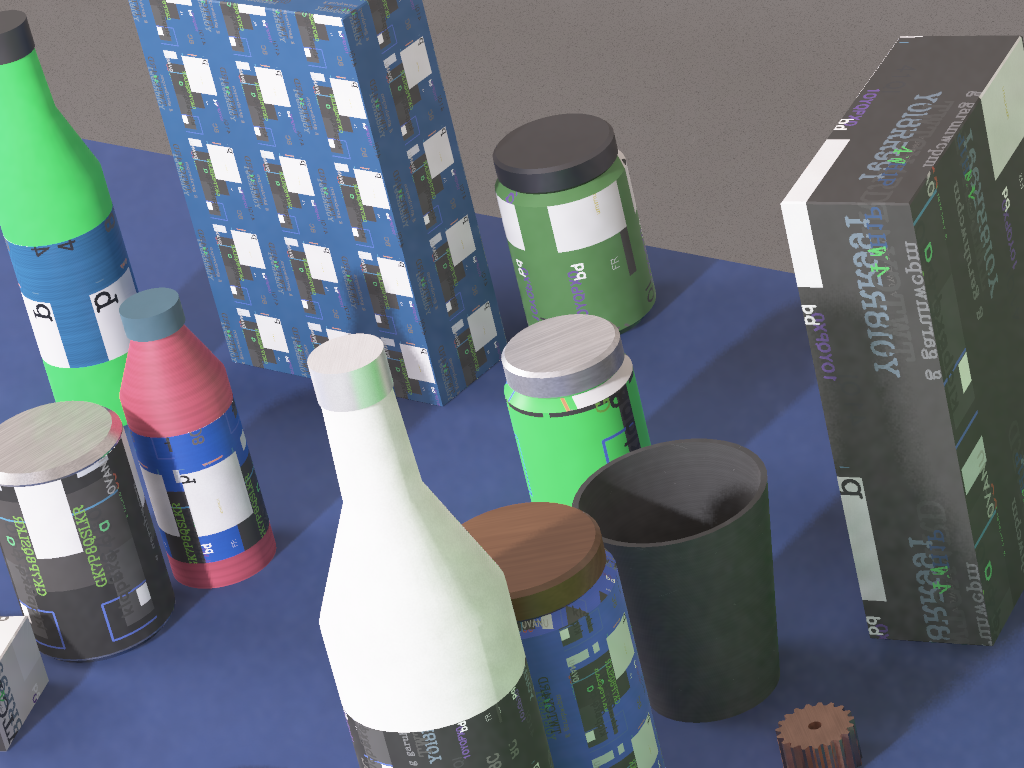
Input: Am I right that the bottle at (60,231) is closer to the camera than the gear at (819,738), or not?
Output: no
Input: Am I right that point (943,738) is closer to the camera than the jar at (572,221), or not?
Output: yes
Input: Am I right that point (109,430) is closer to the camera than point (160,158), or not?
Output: yes
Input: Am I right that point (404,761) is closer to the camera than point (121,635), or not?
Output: yes
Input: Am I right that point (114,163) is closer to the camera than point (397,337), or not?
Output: no
